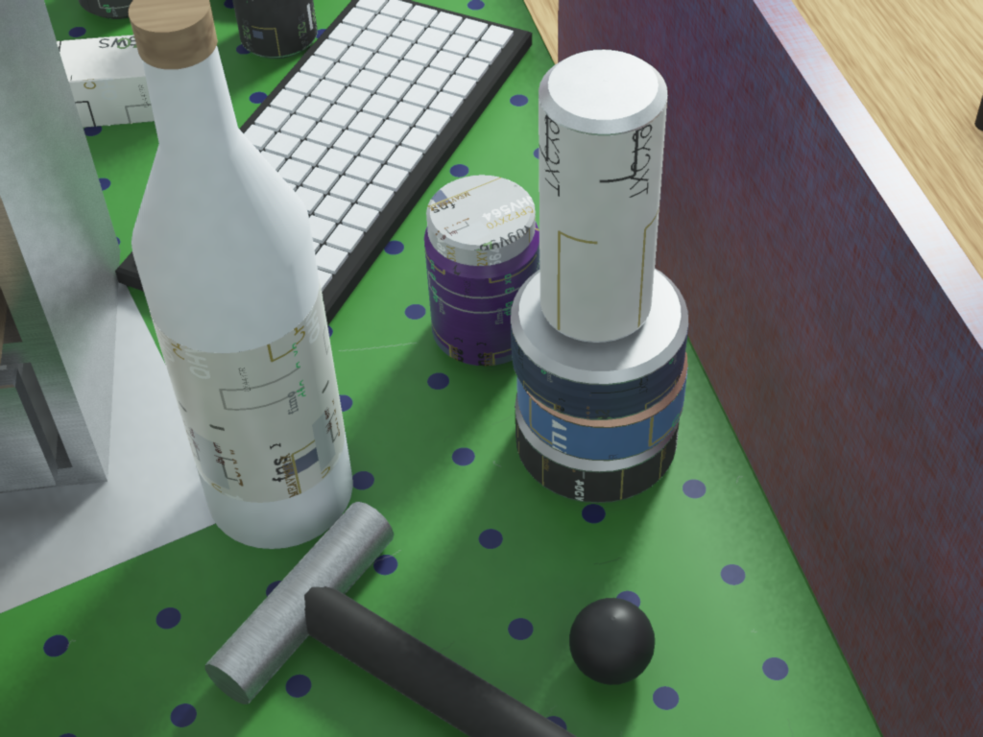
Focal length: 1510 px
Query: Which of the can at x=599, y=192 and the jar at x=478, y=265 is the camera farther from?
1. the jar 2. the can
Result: 1
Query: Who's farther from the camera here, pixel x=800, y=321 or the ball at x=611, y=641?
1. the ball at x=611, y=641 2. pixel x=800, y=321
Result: 2
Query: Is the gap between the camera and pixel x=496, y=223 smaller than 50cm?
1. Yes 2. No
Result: 2
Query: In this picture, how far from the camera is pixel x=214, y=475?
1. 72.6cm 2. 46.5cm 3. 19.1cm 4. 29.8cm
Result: 1
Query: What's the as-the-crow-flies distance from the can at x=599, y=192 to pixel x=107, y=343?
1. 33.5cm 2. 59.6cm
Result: 1
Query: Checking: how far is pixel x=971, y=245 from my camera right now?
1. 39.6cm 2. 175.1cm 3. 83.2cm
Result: 2
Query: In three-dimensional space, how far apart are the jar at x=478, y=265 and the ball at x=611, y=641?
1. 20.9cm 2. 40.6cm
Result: 1
